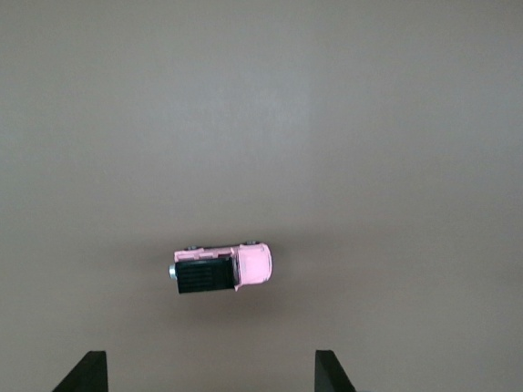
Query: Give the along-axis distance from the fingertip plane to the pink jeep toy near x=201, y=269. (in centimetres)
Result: 27.2 cm.
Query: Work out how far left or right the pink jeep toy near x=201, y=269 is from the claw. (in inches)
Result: Left 1.2 in.
